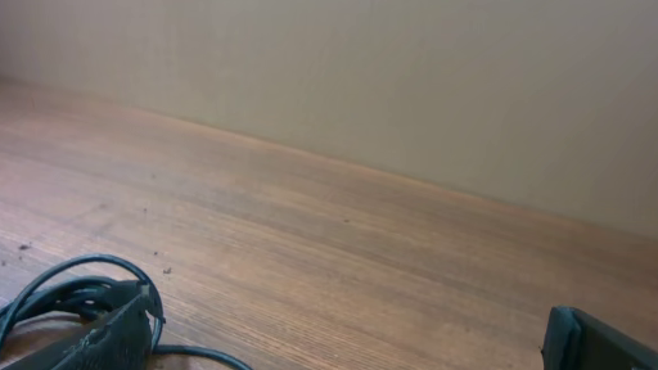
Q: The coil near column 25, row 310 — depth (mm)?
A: 307 mm
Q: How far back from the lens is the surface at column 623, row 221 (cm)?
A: 54.4 cm
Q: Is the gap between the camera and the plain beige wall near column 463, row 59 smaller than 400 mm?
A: No
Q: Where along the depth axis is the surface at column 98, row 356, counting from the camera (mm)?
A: 79 mm
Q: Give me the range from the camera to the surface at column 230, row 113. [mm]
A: 723 mm
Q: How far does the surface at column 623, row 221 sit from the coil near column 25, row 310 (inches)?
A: 26.1 in
